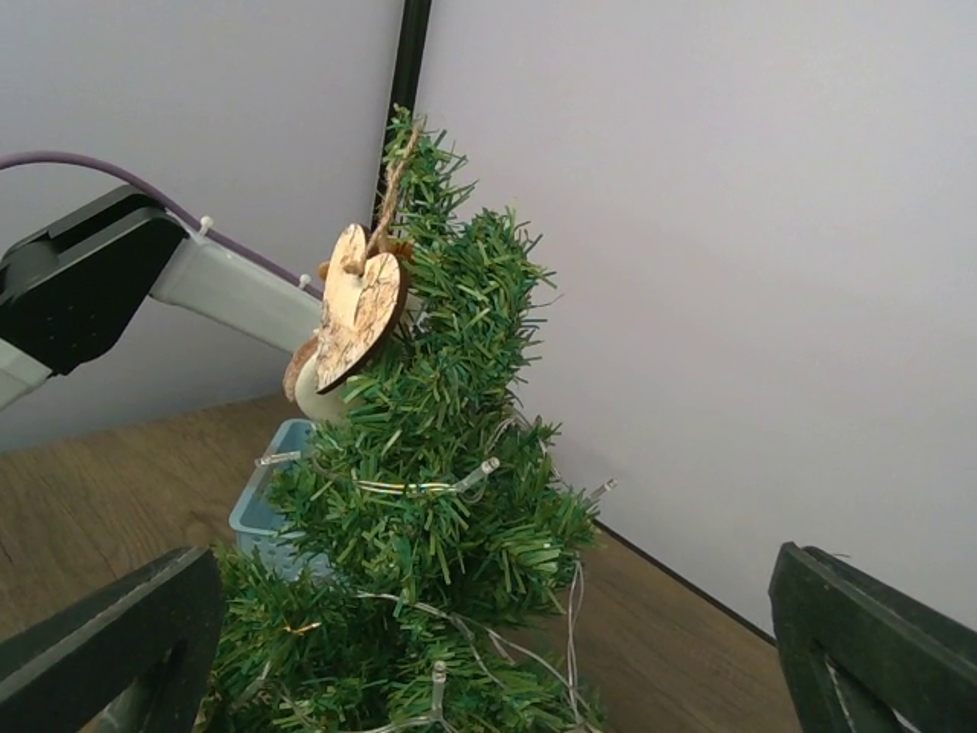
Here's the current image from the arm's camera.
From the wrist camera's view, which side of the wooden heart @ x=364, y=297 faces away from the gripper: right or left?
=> Left
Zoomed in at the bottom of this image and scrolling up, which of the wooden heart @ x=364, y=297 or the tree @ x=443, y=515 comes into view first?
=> The tree
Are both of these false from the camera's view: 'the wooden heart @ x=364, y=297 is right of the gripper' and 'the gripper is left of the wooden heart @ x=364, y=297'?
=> Yes
